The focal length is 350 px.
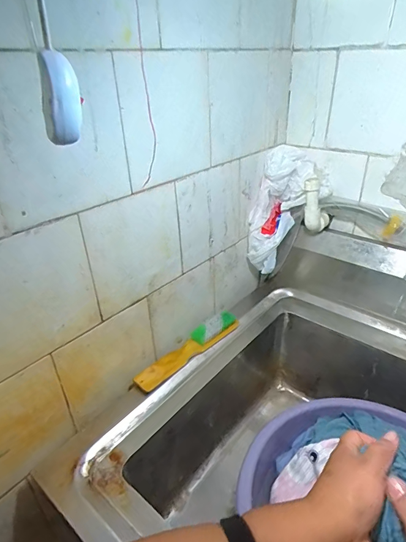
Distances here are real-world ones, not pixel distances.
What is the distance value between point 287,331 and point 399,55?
0.48 meters

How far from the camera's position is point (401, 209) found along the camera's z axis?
1.931ft

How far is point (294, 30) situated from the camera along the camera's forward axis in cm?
59.5

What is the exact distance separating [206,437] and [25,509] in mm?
278

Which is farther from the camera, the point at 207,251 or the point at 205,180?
the point at 207,251

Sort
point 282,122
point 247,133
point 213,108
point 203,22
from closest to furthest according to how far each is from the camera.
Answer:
point 203,22, point 213,108, point 247,133, point 282,122

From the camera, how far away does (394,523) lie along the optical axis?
302mm

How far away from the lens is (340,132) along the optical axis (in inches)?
24.00

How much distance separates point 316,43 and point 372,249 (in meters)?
0.36

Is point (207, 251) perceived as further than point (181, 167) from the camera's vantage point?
Yes

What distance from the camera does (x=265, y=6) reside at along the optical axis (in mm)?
521

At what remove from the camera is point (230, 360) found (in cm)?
56.7

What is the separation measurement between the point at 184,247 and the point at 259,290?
0.870 ft

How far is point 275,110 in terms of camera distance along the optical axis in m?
0.62

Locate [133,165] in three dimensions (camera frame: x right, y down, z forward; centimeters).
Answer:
(-8.3, -12.6, 42.0)

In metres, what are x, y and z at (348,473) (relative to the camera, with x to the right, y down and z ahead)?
(0.134, 0.187, 0.324)

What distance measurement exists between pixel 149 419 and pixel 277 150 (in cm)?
47.4

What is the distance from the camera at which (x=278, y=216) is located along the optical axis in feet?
2.19

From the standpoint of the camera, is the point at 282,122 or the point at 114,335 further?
the point at 282,122

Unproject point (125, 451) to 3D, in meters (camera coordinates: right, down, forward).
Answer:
(-0.097, 0.226, 0.440)

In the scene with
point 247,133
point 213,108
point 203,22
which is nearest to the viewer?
point 203,22

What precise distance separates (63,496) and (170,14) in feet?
1.85

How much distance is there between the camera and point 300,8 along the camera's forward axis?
0.58 meters
